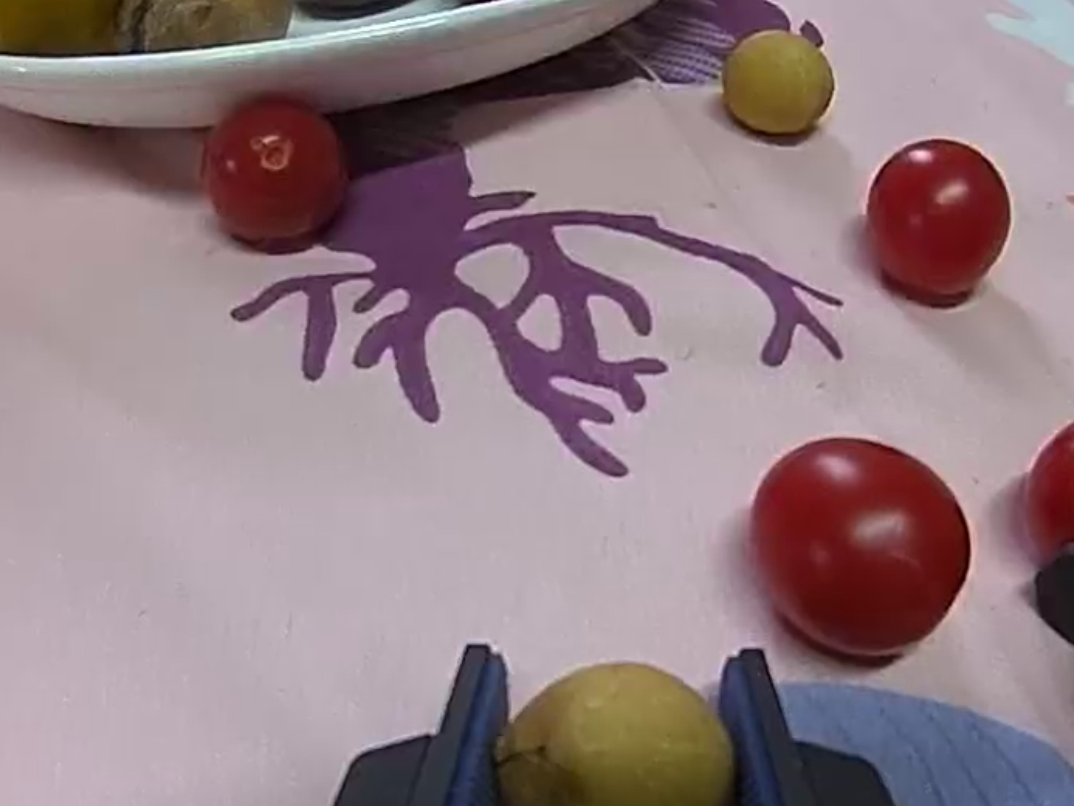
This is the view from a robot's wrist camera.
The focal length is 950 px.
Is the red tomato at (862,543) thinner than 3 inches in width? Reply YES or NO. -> YES.
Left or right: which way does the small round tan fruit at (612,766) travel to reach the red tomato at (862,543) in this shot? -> right
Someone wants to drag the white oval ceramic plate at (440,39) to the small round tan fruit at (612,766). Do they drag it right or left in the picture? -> right
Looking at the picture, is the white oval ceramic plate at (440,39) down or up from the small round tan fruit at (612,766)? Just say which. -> up
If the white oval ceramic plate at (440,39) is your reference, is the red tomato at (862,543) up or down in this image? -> down
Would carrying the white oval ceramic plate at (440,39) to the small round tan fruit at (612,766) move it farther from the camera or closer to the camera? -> closer
